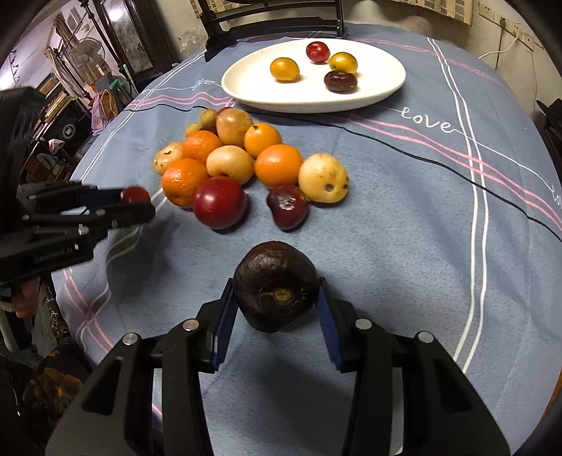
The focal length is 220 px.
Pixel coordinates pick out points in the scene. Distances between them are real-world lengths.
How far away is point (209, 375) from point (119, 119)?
54.8 centimetres

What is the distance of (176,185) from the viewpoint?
168 mm

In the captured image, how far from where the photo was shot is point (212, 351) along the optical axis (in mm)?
64

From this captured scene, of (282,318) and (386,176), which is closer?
(282,318)

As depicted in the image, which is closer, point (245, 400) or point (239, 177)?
point (245, 400)

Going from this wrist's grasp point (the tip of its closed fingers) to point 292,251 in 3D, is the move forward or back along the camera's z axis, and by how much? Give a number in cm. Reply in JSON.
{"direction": "back", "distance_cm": 2.4}

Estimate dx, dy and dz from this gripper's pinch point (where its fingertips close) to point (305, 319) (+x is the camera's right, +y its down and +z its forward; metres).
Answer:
(0.017, 0.022, 0.002)

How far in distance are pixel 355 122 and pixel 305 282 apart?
7.15 inches

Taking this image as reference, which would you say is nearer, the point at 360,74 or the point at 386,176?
the point at 386,176

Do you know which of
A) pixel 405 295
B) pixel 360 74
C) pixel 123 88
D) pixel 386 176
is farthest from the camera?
pixel 123 88

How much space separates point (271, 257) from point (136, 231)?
177mm

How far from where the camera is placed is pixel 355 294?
0.13 metres

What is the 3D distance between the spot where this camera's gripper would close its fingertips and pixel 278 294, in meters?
0.03

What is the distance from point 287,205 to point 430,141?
0.547 ft

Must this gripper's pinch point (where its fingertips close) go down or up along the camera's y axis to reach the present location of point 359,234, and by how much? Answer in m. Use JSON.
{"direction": "up", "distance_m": 0.033}

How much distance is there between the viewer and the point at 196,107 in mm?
278

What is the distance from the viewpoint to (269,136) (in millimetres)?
175

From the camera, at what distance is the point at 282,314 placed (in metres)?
0.10

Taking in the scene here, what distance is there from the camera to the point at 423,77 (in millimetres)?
213

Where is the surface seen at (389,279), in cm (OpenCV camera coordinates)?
(7.5, 3.4, 13.0)

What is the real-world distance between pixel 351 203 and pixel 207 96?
0.924ft

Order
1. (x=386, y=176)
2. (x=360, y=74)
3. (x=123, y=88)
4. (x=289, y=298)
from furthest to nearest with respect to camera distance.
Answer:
1. (x=123, y=88)
2. (x=360, y=74)
3. (x=386, y=176)
4. (x=289, y=298)

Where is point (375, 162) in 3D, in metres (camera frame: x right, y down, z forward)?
(0.086, -0.058, 0.170)

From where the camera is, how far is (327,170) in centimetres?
14.4

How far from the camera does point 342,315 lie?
81 millimetres

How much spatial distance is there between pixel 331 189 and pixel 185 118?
0.852 feet

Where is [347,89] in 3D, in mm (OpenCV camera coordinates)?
(83, -167, 210)
